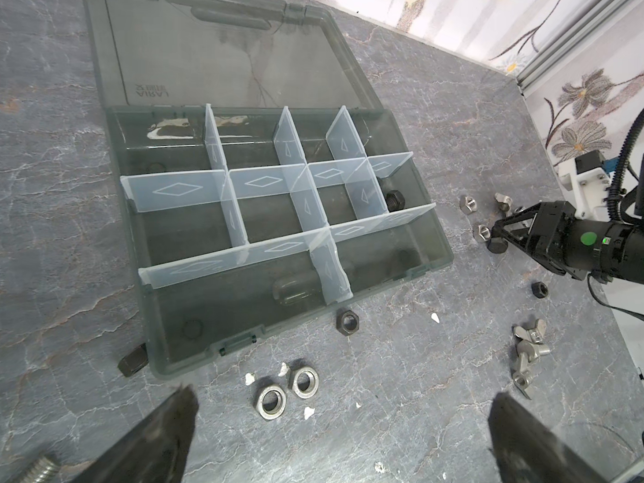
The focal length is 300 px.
After exchanging the positions of the silver nut at (304, 392) and the silver bolt at (46, 471), would the camera see the silver bolt at (46, 471) as the more distant of the two?
Answer:
Yes.
If this were one lens of a stereo pair, which would show the larger disparity between left and right images: the silver bolt at (46, 471) or the lid at (192, 43)?
Answer:
The silver bolt.
Picture a shutter sliding up over the image from the bottom. Which gets covered first: the silver bolt at (46, 471) or the lid at (192, 43)?
Answer:
The silver bolt.
Wiping the photo from its left edge toward its right edge, which gets reached sooner, the silver bolt at (46, 471) or the silver nut at (304, 392)?
Answer:
The silver bolt.
To have a horizontal scan of the image reach the lid at (192, 43) before the silver nut at (304, 392), should it begin at the left or right edge?
Answer:
Left.
